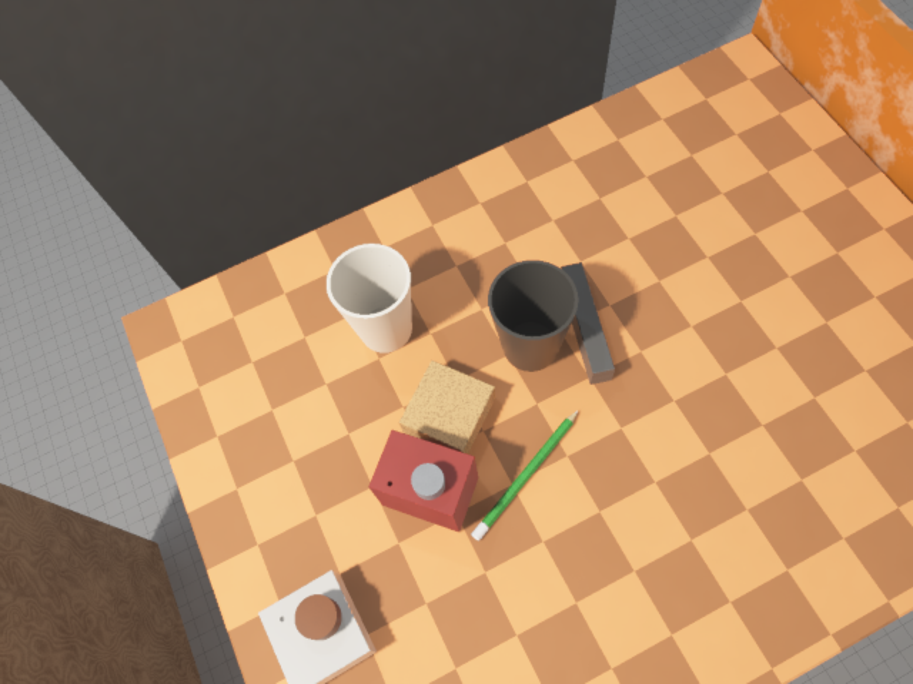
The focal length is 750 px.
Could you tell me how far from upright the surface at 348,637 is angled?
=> About 90 deg
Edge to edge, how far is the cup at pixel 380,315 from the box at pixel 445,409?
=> About 38 mm
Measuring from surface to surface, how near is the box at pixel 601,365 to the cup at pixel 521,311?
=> About 14 mm
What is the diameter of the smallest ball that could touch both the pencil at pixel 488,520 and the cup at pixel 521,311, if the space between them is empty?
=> About 50 mm
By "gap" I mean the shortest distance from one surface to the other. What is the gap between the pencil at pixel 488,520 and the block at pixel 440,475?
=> About 10 mm
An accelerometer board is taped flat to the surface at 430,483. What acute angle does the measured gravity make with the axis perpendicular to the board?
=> About 1 deg
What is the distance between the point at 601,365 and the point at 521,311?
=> About 89 mm
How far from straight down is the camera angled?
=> About 25 deg
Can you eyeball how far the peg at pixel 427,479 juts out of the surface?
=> About 15 mm
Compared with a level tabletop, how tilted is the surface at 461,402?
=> About 0 deg
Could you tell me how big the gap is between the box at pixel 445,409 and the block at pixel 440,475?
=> About 11 mm
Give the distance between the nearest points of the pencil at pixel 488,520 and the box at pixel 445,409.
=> About 46 mm
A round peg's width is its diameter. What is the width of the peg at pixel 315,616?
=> About 33 mm
